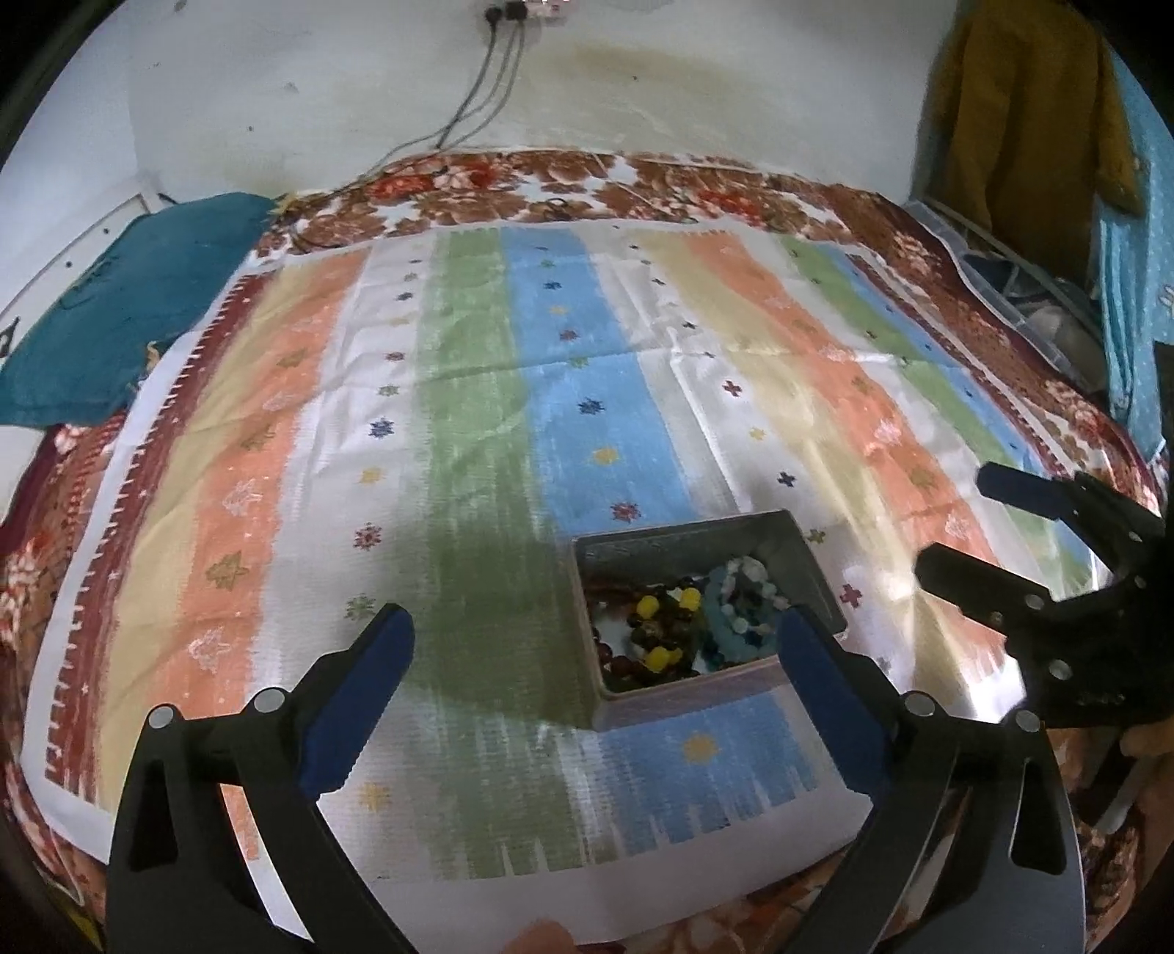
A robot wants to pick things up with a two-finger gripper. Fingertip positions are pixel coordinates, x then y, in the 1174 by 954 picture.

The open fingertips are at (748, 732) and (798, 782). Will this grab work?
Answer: No

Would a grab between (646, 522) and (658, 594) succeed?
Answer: Yes

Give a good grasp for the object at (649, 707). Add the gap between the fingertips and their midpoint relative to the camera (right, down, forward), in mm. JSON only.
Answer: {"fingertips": [[723, 655], [774, 704]], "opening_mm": 42, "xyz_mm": [84, 107, 220]}

